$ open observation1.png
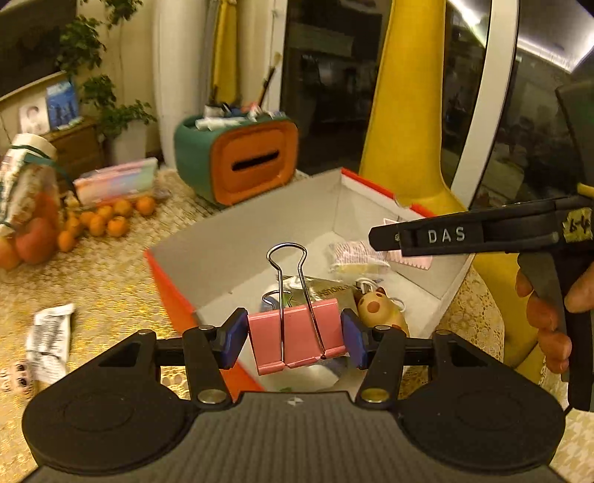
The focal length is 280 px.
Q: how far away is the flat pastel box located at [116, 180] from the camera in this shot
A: 44cm.
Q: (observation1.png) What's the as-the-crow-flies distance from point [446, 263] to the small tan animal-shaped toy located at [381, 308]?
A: 12cm.
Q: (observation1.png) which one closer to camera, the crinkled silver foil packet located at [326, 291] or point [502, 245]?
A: Point [502, 245].
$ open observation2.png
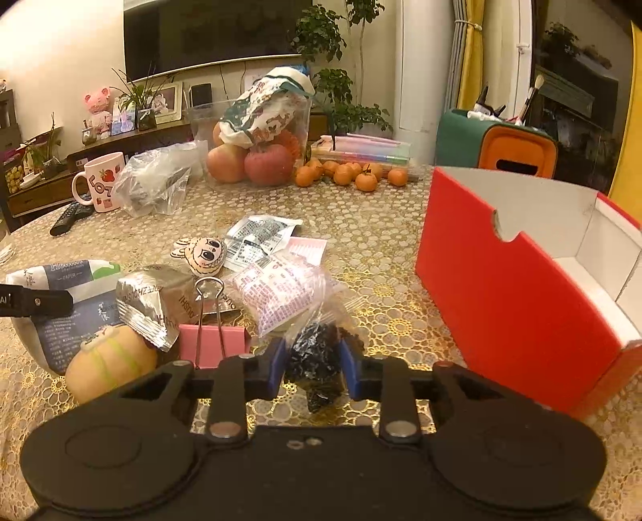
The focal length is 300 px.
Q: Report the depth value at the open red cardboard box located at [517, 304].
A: 14cm.
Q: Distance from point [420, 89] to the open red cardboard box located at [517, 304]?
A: 159cm.
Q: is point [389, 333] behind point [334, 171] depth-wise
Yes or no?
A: No.
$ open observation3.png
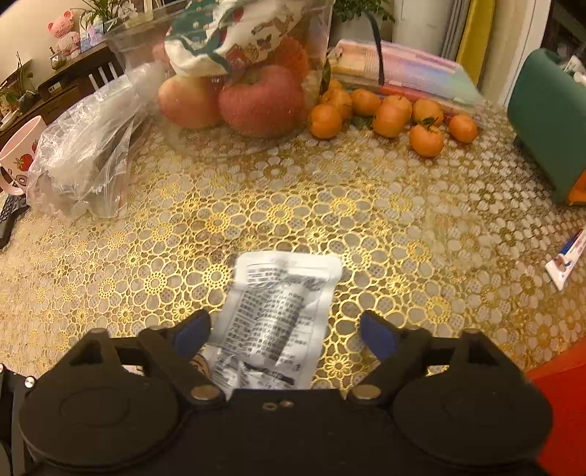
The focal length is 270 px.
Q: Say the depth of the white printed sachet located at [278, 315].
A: 15cm.
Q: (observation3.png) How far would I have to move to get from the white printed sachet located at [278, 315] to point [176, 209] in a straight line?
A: 13cm.
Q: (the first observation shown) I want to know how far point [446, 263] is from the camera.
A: 30cm.
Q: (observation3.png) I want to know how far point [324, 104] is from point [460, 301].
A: 21cm.
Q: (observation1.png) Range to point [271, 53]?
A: 122cm.
